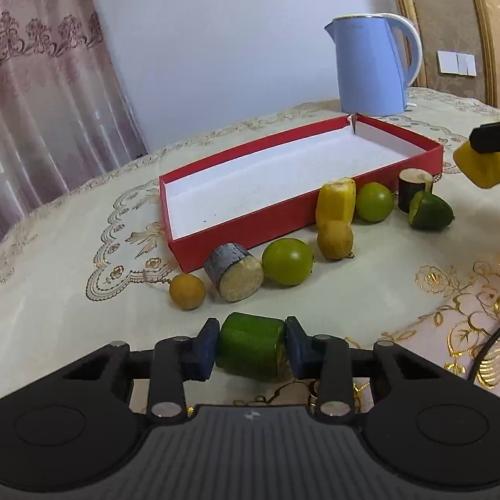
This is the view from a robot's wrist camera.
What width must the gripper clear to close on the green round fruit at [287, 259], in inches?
1.4
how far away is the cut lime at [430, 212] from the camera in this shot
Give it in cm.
20.0
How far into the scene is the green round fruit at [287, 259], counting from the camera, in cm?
19.3
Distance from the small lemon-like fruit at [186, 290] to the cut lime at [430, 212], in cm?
20.0
